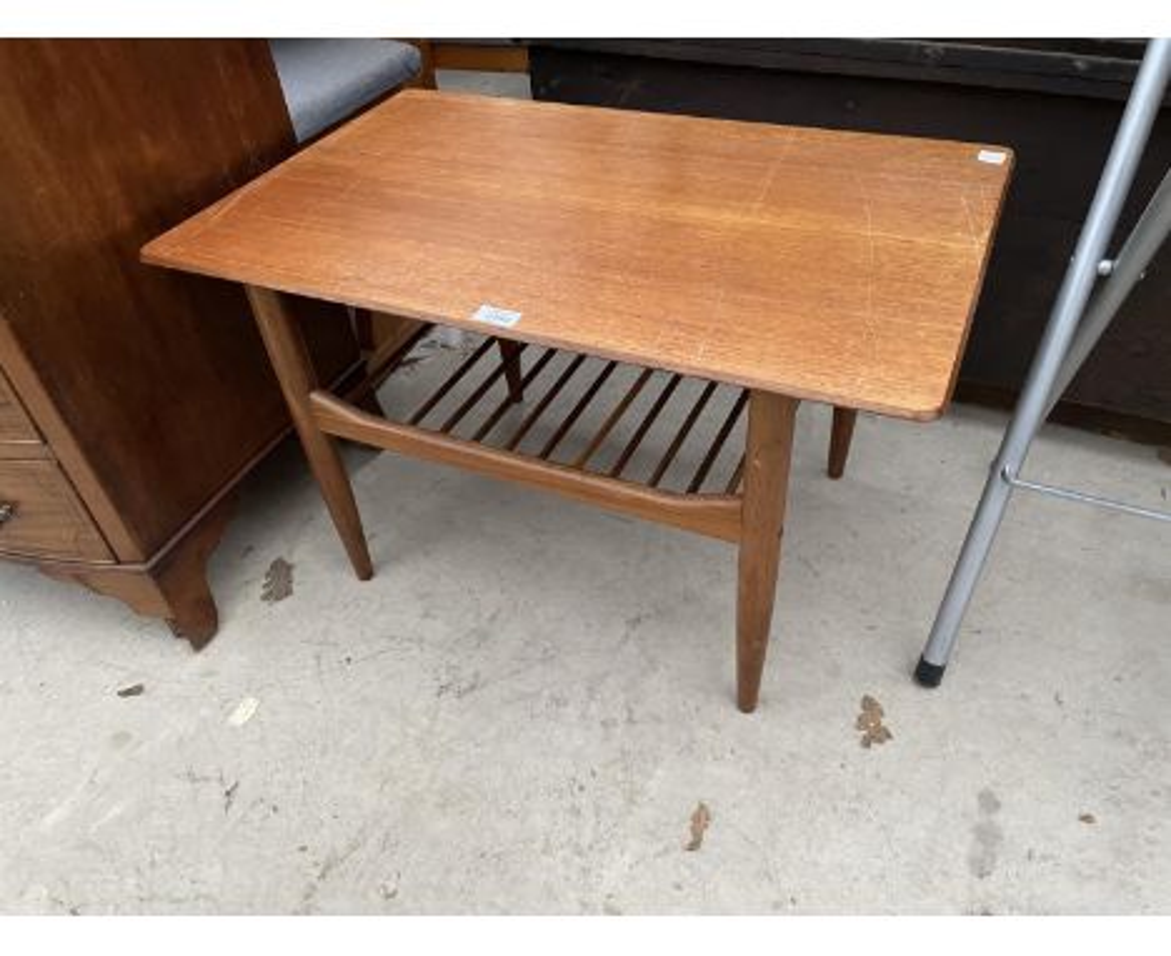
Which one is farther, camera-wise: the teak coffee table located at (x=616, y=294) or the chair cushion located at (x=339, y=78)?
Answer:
the chair cushion
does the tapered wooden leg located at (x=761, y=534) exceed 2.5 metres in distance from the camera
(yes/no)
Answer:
no
